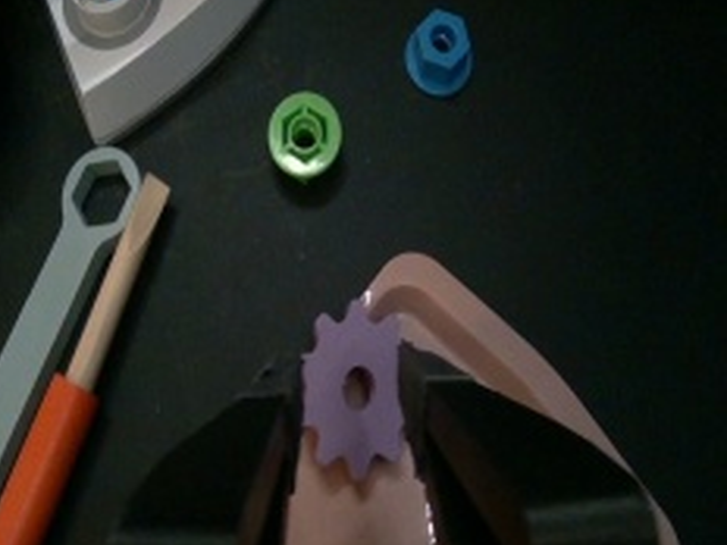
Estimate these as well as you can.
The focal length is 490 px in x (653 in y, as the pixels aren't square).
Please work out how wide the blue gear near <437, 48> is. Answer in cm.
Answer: 3.2 cm
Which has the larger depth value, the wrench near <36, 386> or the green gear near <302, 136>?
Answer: the green gear
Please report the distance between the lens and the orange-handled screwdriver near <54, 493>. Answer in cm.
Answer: 18.7 cm
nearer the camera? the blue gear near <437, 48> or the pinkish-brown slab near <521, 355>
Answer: the pinkish-brown slab
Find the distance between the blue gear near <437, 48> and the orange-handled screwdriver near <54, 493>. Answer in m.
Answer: 0.229 m
